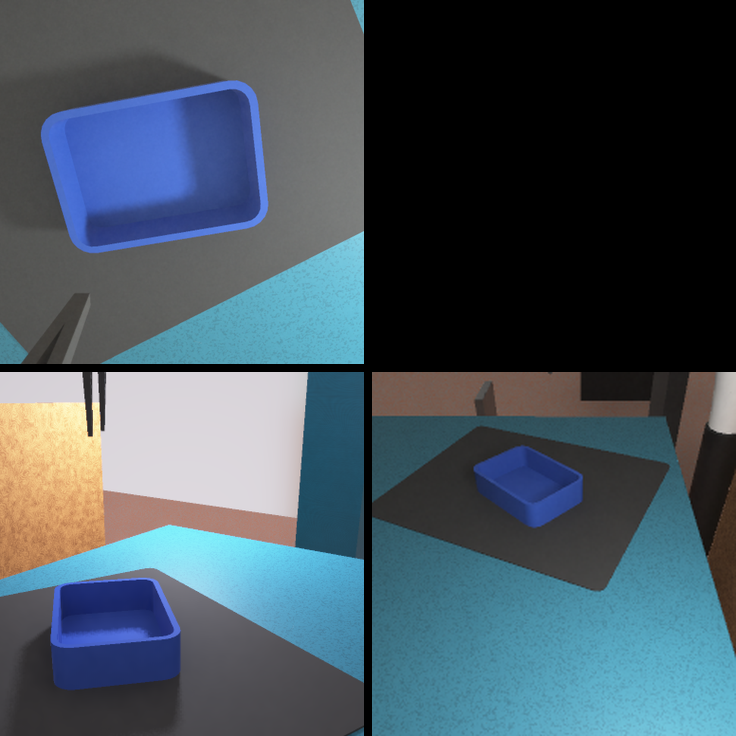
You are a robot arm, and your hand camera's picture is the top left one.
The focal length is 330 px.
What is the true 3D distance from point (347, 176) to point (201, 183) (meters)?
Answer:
about 0.148 m
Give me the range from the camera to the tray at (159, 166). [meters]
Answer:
about 0.327 m
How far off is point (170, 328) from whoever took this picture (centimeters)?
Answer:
about 38.6 cm
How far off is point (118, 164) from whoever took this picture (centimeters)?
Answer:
about 32.5 cm
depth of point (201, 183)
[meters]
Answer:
about 0.334 m
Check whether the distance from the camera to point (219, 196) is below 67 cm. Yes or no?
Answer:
yes
